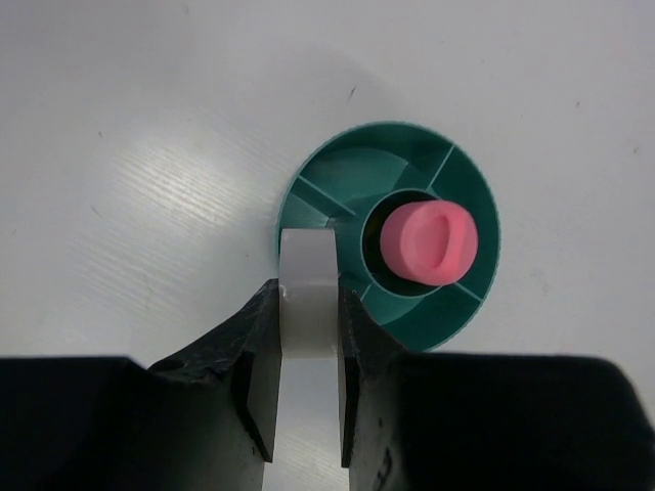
For my lab report, what is the width of the pink cylinder seen at (x=429, y=243) in meters? Reply in plain English. -> roughly 0.049 meters
Next: the pink cylinder seen at (x=429, y=243) or the organiser seen at (x=476, y=206), which is closer to the camera? Reply in plain English. -> That's the pink cylinder.
